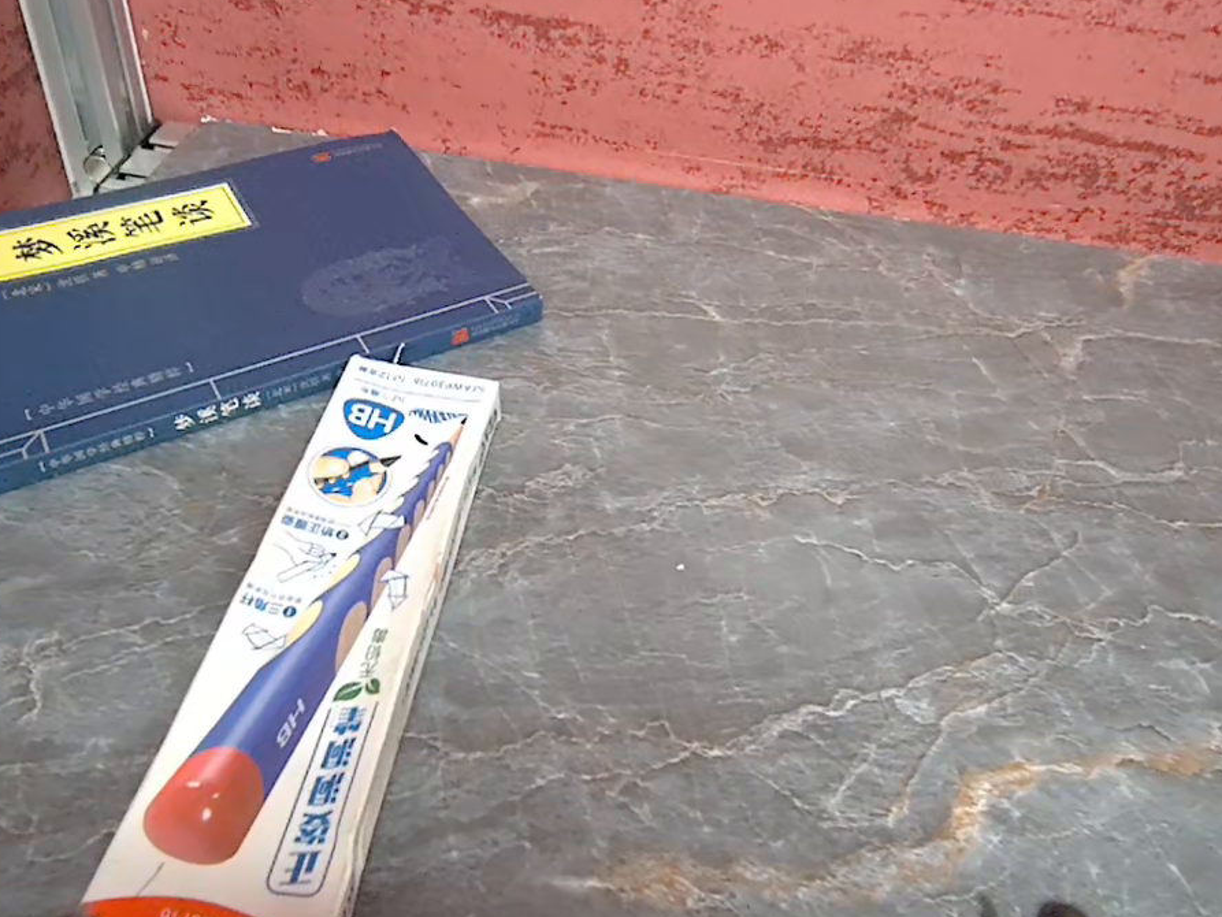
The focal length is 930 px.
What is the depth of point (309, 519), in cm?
24.4
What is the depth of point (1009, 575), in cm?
27.1
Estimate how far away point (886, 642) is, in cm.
25.1
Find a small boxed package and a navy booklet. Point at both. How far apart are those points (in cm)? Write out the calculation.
Small boxed package: at (219, 899), depth ≈ 17.5 cm
Navy booklet: at (147, 312), depth ≈ 30.9 cm
Offset across the image ≈ 14.2 cm
Depth offset = 30.9 - 17.5 = 13.4 cm
Straight-line distance = √(offset across the image² + depth offset²) = √(14.2² + 13.4²) = 19.5 cm
